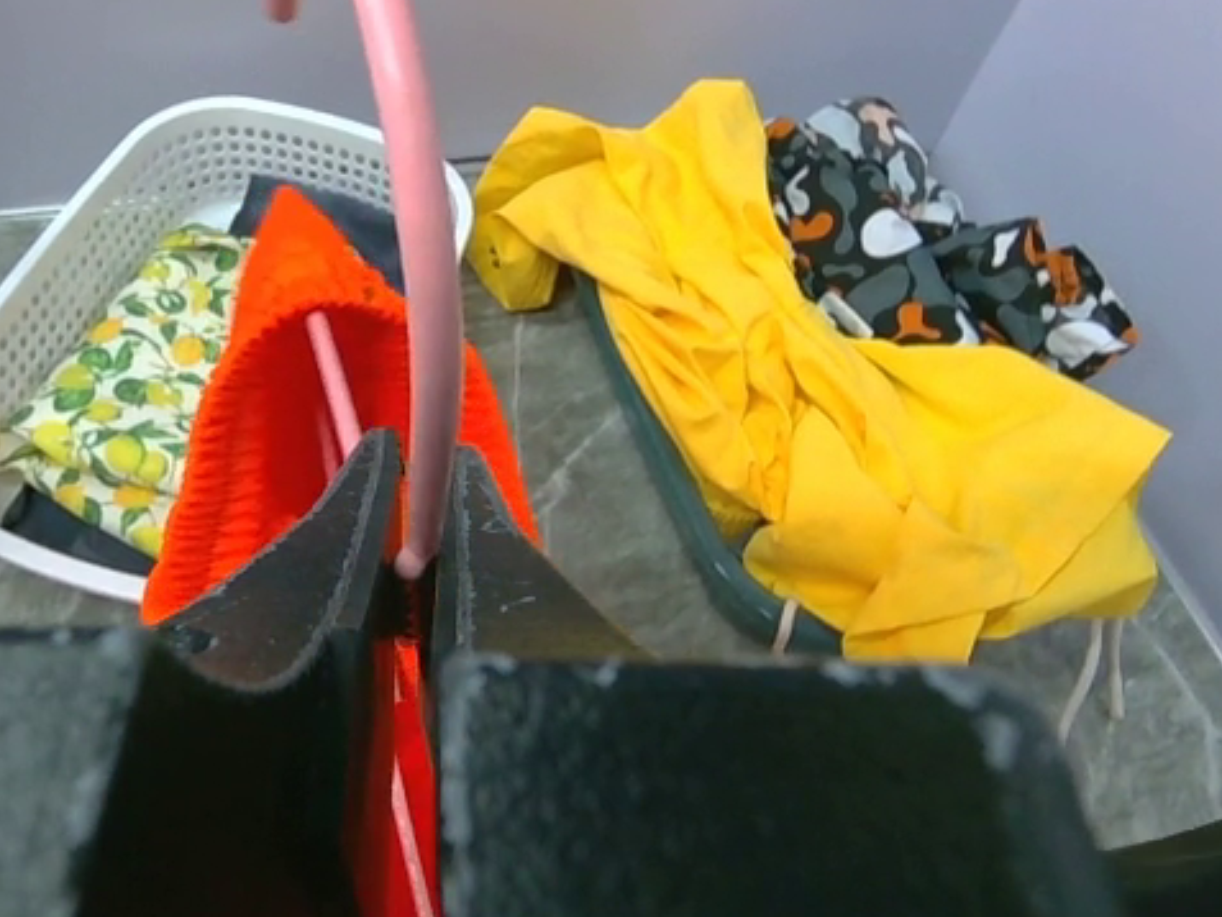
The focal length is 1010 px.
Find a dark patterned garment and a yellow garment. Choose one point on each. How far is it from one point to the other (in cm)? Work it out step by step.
Dark patterned garment: pixel (895, 262), depth ~ 60.7 cm
Yellow garment: pixel (941, 493), depth ~ 53.6 cm
Difference across the image ~ 13.0 cm
Depth difference = 60.7 - 53.6 = 7.1 cm
Total distance = sqrt(difference across the image**2 + depth difference**2) = sqrt(13.0**2 + 7.1**2) = 14.8 cm
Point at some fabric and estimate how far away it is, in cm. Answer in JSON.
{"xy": [365, 224], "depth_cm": 70.2}
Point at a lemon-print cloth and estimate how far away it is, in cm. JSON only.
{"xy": [98, 441], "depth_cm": 56.6}
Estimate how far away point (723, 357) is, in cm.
55.3
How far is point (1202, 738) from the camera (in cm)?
56.8
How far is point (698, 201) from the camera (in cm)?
65.9
